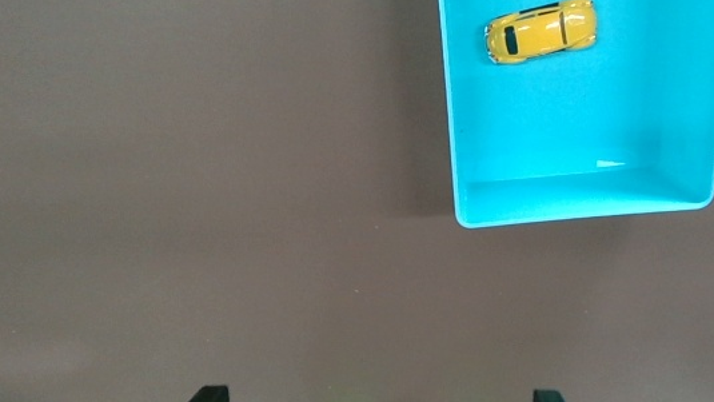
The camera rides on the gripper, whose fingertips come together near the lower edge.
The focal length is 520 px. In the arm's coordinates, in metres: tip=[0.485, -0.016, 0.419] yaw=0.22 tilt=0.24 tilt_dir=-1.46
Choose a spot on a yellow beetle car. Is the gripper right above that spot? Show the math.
Yellow beetle car: at (554, 27)
Going straight down, the gripper lands at: (415, 131)
Gap right in the picture ≈ 0.133 m
Gap up in the picture ≈ 0.106 m
Picture right, in the arm's axes = (cos(yaw), sin(yaw)) = (cos(0.22), sin(0.22)) = (0.976, 0.218)
Picture up, in the arm's axes = (-sin(yaw), cos(yaw)) = (-0.218, 0.976)
Move = gap right * picture right + gap up * picture up = 0.133 * (0.976, 0.218) + 0.106 * (-0.218, 0.976) = (0.107, 0.132) m
Target = tip + move = (0.485, -0.016) + (0.107, 0.132) = (0.592, 0.116) m
Length of the move = sqrt(0.107^2 + 0.132^2) = 0.170 m
Lined up (within 0.02 m)? 0.170 >= 0.02, so no
